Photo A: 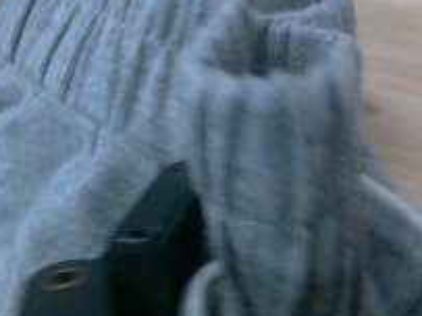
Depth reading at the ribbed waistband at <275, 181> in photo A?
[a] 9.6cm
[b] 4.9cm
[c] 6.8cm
[c] 6.8cm
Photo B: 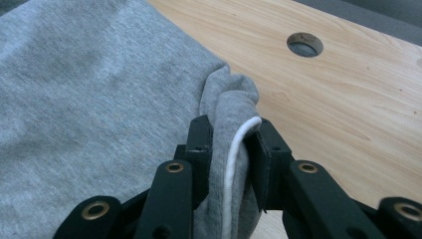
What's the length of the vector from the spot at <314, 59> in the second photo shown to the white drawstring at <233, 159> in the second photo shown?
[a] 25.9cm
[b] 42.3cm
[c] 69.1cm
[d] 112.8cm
[a] 25.9cm
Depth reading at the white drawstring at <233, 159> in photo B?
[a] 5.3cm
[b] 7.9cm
[b] 7.9cm
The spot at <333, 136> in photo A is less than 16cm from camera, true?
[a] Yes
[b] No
[a] Yes
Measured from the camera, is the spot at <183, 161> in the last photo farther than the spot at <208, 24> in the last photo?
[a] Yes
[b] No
[b] No
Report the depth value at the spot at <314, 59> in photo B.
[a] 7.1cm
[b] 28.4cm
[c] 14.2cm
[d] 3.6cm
[b] 28.4cm
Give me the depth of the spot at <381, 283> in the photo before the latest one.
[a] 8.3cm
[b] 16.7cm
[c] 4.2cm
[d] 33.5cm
[a] 8.3cm
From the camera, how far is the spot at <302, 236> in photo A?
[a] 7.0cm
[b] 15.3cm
[a] 7.0cm
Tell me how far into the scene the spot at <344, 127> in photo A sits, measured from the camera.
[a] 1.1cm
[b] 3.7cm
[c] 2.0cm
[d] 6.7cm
[d] 6.7cm
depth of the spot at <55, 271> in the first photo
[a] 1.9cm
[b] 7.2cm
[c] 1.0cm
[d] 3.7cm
[b] 7.2cm
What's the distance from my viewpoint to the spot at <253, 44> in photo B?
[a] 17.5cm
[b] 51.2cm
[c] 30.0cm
[c] 30.0cm
